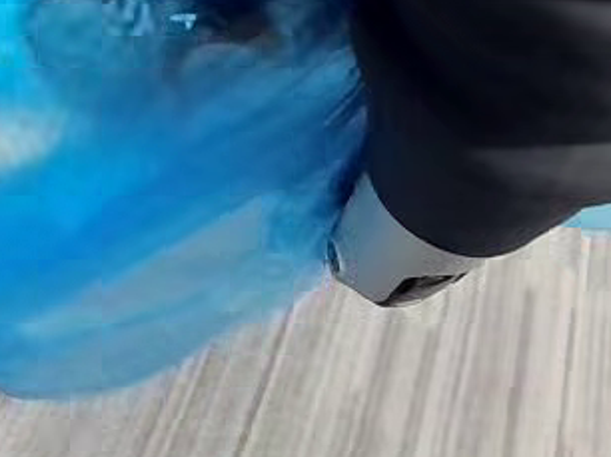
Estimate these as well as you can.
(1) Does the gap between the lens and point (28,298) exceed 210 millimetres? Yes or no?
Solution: no
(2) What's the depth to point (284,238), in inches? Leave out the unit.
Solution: 6.2
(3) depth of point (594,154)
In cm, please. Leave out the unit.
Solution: 9.3
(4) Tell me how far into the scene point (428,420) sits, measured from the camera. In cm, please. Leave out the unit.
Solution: 80.8
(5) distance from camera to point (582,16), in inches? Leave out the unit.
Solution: 2.5
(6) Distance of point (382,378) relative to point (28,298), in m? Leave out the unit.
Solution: 0.677
